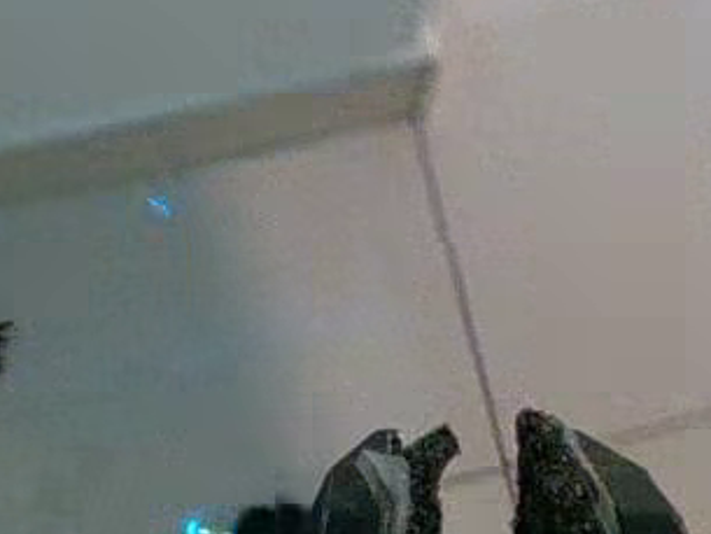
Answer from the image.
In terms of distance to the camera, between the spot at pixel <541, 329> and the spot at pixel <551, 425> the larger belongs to the spot at pixel <541, 329>.
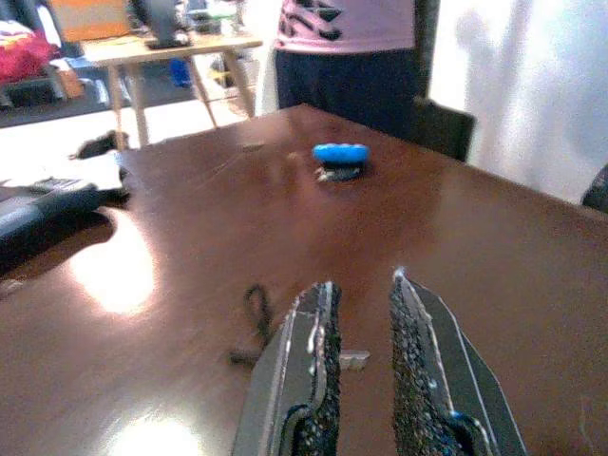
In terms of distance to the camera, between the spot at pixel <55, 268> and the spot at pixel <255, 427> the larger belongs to the spot at pixel <55, 268>.
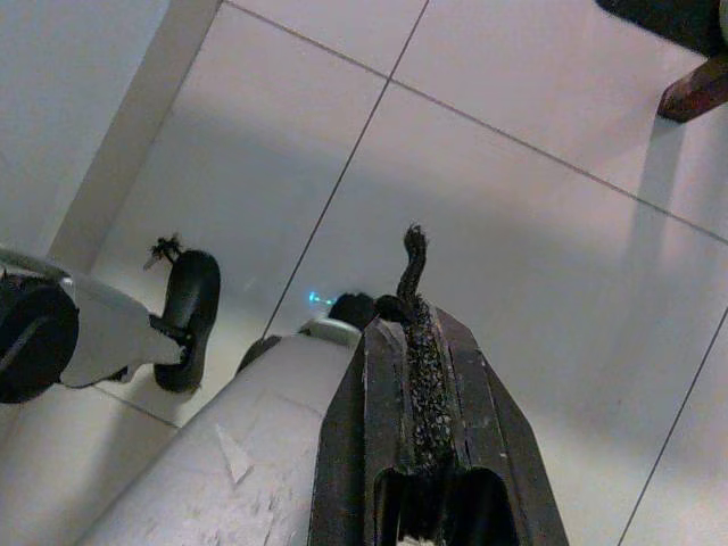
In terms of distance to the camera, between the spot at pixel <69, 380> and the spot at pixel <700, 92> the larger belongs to the spot at pixel <700, 92>.
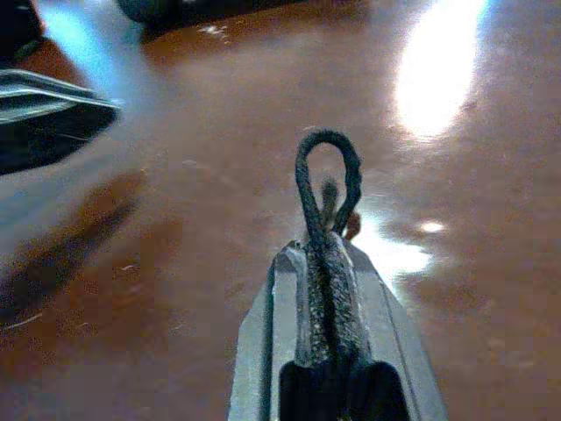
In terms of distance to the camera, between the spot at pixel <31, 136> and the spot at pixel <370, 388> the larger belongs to the spot at pixel <31, 136>.
